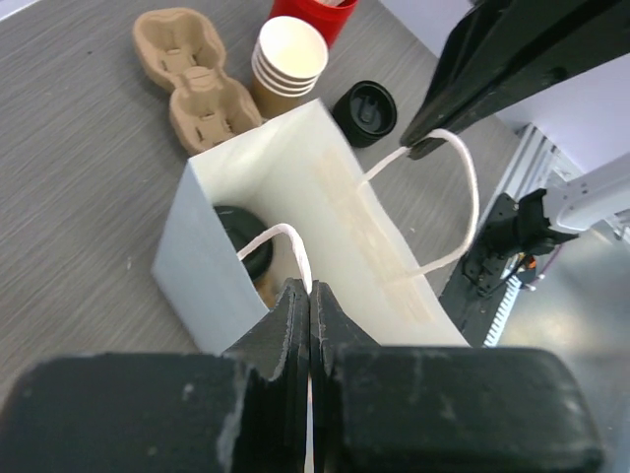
is the point at (66, 129) further away than 30 inches from cam
no
Which of the point at (430, 65) or the point at (105, 299) is the shorter distance from the camera?
the point at (105, 299)
Quick one: the point at (178, 15) nearer the lens than the point at (600, 291)?
yes
does the point at (42, 347) exceed 30 inches in distance from the camera
no
quick q: the point at (136, 220) under 7.9 inches from the cam?
no
what is distance between the point at (136, 220) and the point at (430, 65)
Measure in inches.
24.2 inches
Calculate the distance from the point at (42, 347) to the point at (66, 129). Measure in inches.
10.3 inches
If you measured straight from the point at (600, 291) to the point at (105, 299) with a ruler, what would you get? Measure in inches.
34.2 inches
